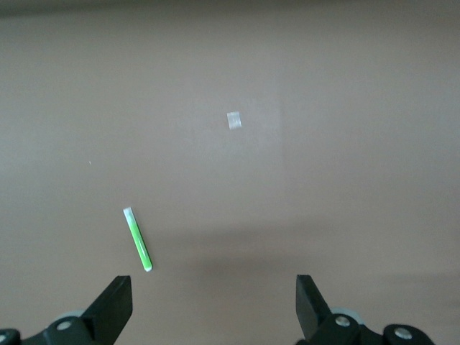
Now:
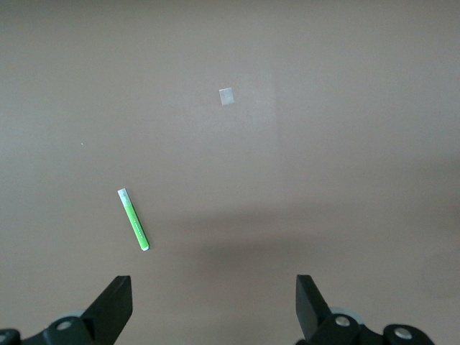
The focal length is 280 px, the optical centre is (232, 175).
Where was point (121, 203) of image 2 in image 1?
[126, 222]
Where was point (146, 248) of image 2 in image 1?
[149, 268]
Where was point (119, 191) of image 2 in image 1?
[125, 210]
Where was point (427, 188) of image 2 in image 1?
[427, 214]
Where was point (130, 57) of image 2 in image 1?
[142, 80]
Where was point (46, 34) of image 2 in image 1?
[61, 56]
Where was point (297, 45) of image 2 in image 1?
[303, 74]
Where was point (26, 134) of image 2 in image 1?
[35, 151]
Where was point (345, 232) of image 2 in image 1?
[348, 256]
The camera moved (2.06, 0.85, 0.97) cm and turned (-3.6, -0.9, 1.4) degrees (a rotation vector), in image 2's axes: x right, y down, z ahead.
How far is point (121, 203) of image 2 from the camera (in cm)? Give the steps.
In image 1: (126, 222)
Lens distortion: small
Corrected for the turn = (126, 222) rotated by (3.6, 0.9, -1.4) degrees = (133, 206)
Shift in x = 133 − 121 = 12 px
Pixels from centre = 133 − 232 = -99 px
Depth = (focal length × move right − pixels from centre × move ahead) ÷ shift = (280 × 2.06 − (-99) × 0.97) ÷ 12 = (576.8 − (-96.03)) ÷ 12 = 672.83 ÷ 12 = 56.1 cm
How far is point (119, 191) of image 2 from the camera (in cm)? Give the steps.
In image 1: (125, 210)
Lens distortion: small
Corrected for the turn = (125, 210) rotated by (3.6, 0.9, -1.4) degrees = (131, 195)
Shift in x = 131 − 119 = 12 px
Pixels from centre = 131 − 232 = -101 px
Depth = (focal length × move right − pixels from centre × move ahead) ÷ shift = (280 × 2.06 − (-101) × 0.97) ÷ 12 = (576.8 − (-97.97)) ÷ 12 = 674.77 ÷ 12 = 56.2 cm
